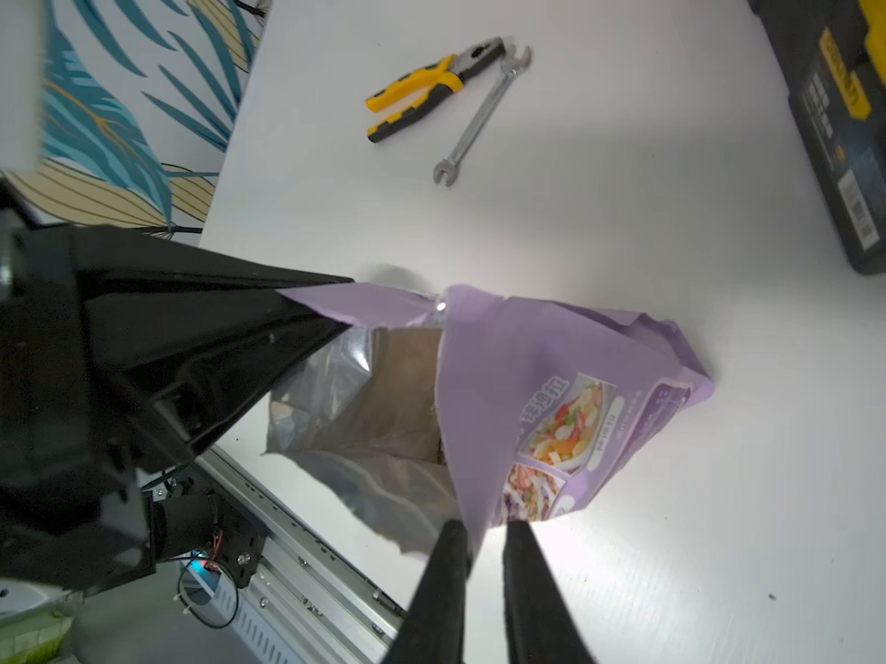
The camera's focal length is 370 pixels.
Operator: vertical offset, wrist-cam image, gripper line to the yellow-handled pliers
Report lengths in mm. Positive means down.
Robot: -132
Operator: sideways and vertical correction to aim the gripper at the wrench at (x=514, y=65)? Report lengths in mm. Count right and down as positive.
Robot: [25, -139]
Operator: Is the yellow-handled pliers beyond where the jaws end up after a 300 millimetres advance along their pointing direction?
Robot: yes
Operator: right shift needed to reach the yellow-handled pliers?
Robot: no
